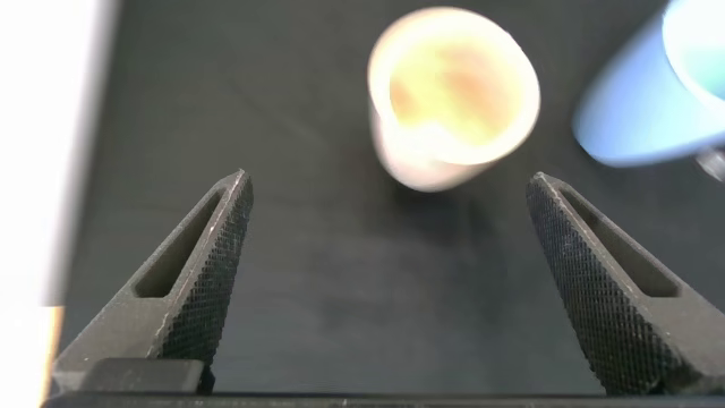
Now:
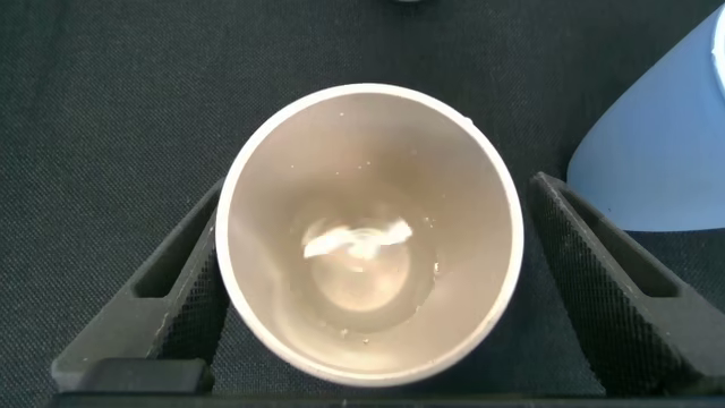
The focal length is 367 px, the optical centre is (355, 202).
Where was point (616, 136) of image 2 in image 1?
[607, 84]
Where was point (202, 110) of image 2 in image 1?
[317, 35]
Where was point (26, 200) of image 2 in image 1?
[193, 78]
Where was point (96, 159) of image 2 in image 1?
[241, 57]
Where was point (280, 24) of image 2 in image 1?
out of view
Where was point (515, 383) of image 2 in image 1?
[509, 246]
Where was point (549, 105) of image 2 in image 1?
[570, 69]
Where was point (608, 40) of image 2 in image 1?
[626, 28]
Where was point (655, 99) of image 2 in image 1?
[631, 56]
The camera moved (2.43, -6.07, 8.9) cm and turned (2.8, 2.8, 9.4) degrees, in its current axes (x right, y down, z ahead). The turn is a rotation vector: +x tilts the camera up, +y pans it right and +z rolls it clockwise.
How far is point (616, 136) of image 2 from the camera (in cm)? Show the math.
Match in image 1: (607, 84)
Lens distortion: small
With the camera's turn undone = (607, 84) rotated by (-2.8, -2.8, -9.4) degrees = (558, 71)
Shift in y = 71 - 136 = -65 px
Pixels from centre = 71 - 202 = -131 px
Depth = (focal length * move down - pixels from centre * move ahead) / shift = (367 * (-6.07) - (-131) * 8.9) / (-65) = (-2227.69 - (-1165.9)) / (-65) = -1061.79 / (-65) = 16.3 cm
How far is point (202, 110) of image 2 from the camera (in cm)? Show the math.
Match in image 1: (317, 35)
Lens distortion: small
With the camera's turn undone = (317, 35) rotated by (-2.8, -2.8, -9.4) degrees = (275, 65)
Shift in x = 275 - 202 = 73 px
Pixels from centre = 275 - 355 = -80 px
Depth = (focal length * move right - pixels from centre * move ahead) / shift = (367 * 2.43 - (-80) * 8.9) / 73 = (891.81 - (-712)) / 73 = 1603.81 / 73 = 22.0 cm
